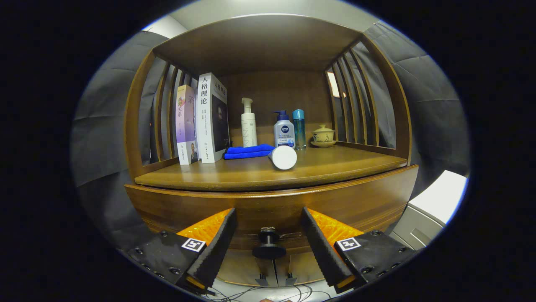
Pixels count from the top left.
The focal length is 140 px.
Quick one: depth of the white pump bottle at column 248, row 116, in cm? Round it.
39 centimetres
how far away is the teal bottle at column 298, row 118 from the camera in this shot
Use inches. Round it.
15 inches
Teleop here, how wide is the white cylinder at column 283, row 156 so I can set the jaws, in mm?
38 millimetres
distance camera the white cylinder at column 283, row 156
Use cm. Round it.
20 centimetres
